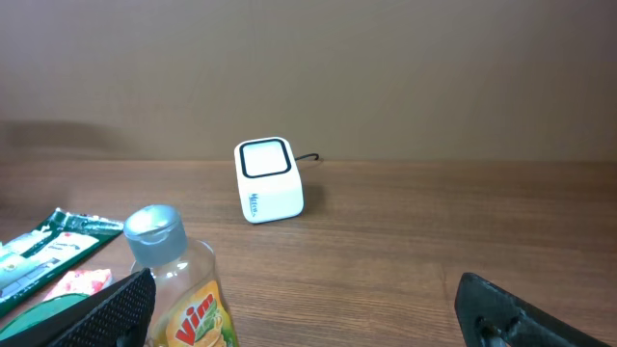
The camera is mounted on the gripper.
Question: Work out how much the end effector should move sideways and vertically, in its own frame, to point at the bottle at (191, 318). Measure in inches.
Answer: 2.8 in to the left, 3.5 in down.

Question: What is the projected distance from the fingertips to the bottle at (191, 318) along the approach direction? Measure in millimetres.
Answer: 64 mm.

